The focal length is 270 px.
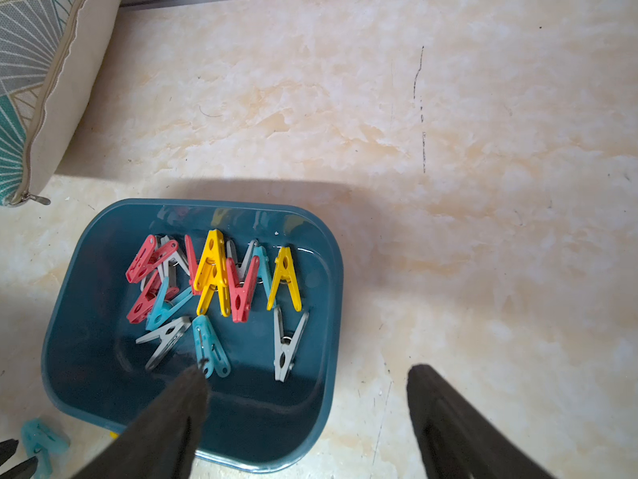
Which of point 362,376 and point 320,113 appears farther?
point 320,113

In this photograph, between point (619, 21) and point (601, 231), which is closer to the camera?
point (601, 231)

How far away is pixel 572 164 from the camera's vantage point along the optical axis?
0.811 feet

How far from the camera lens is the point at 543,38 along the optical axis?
28.4 centimetres

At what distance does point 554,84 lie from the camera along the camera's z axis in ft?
0.884

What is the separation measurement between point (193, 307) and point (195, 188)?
0.131m

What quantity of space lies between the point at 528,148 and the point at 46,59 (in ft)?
1.611

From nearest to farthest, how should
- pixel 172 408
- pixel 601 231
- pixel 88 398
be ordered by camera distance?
pixel 172 408
pixel 88 398
pixel 601 231

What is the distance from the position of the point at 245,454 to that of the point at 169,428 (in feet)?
0.418

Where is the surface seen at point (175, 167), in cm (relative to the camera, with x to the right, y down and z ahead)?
(-17.9, -8.4, 32.0)

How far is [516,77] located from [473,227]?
15.6 cm

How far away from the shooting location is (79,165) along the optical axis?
1.148 ft

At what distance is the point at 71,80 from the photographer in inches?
11.54

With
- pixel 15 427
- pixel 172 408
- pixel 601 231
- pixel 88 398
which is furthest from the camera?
pixel 15 427

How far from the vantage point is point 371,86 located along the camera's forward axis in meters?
0.303

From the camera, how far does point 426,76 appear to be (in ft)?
0.968

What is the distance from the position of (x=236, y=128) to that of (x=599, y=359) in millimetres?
385

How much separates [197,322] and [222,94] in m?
0.267

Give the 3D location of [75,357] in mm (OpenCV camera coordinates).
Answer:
(-217, 97, 225)

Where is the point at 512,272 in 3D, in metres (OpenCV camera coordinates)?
(0.158, 0.025, 0.232)

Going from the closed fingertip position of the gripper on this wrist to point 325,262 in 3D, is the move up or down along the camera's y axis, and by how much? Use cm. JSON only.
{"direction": "up", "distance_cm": 3.1}

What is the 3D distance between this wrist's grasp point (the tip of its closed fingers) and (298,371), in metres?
0.147

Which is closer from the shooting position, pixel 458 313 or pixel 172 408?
pixel 172 408

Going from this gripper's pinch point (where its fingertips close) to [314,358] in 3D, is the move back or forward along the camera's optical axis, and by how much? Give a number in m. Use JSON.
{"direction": "forward", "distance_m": 0.136}

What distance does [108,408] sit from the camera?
195 millimetres

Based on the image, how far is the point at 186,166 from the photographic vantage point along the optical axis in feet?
1.044

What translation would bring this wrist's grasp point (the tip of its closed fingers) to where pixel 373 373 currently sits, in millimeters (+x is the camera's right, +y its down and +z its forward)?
(50, 53, 129)
